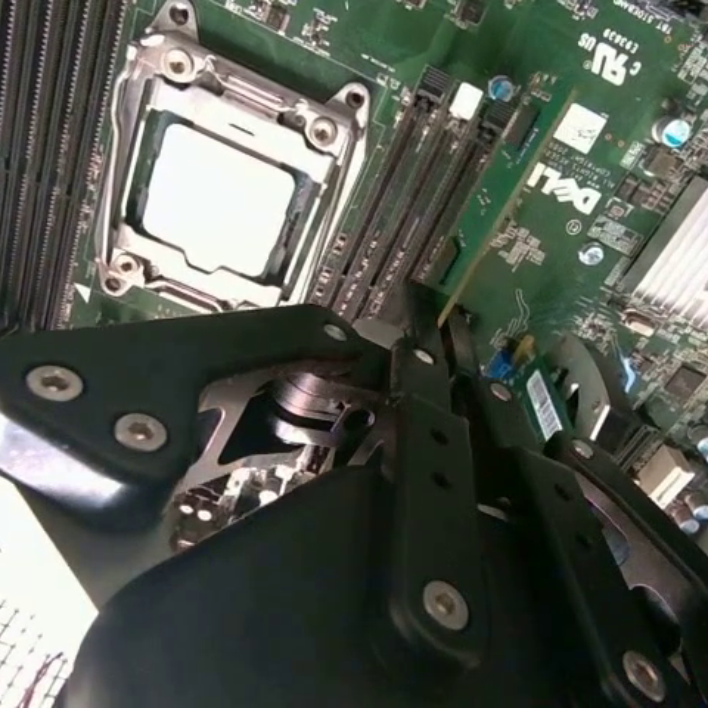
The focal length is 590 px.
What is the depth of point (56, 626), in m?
0.070
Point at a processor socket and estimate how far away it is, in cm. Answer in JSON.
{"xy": [233, 170], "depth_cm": 18.5}
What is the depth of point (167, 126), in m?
0.182
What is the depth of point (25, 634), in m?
0.215
